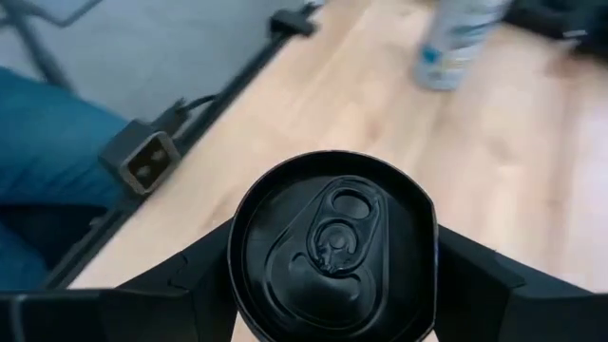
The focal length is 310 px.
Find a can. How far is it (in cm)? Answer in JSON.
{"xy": [465, 19], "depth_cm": 26.9}
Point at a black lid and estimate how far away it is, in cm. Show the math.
Pixel: (332, 246)
Opposite edges: (229, 245), (435, 247)
Size in pixels = sqrt((435 - 229)^2 + (247 - 245)^2) = 206 px
Physical size: about 5.3 cm
Distance = focal length * physical size / size in pixels = 310 * 5.3 / 206 = 8.0 cm
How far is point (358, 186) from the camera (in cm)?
8.4
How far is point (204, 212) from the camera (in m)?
0.261
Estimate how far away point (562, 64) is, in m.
0.382
